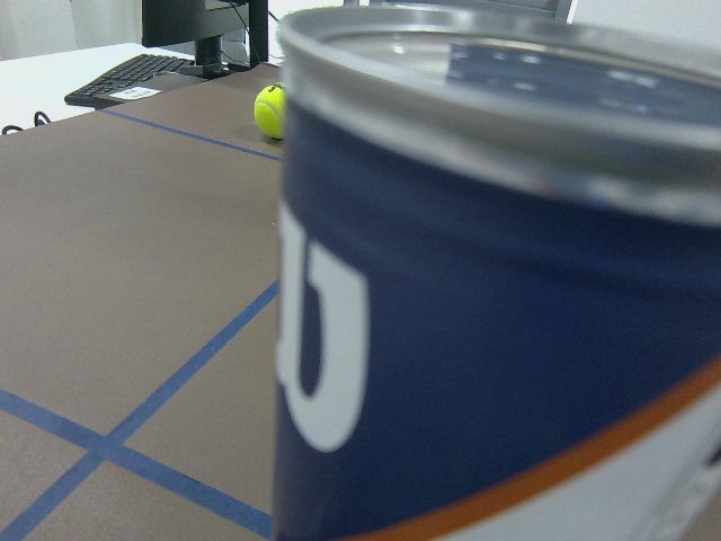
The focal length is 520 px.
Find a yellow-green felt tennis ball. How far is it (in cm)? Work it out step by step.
Pixel: (268, 109)
Opposite edges: (269, 86), (269, 136)
Size in the image = 136 - 86 = 50 px
Real size ≈ 5.9 cm
Depth = focal length × real size / size in the image = 520 × 5.9 / 50 = 61.4 cm
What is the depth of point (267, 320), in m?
0.351
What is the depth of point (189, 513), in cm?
23.1
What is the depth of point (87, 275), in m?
0.371
